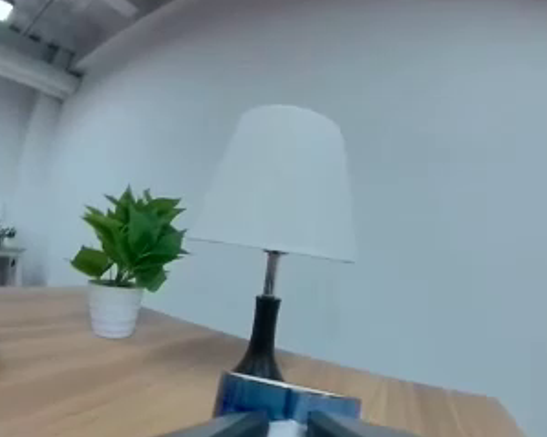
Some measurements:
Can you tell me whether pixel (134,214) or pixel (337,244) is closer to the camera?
pixel (337,244)
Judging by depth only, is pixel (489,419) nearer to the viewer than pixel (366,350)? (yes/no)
yes
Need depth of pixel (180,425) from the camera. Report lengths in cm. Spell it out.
twenty-two centimetres
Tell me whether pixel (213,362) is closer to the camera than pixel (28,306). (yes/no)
yes
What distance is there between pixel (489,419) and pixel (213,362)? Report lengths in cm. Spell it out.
forty-five centimetres
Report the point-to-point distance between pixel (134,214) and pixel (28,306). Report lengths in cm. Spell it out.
thirty-nine centimetres
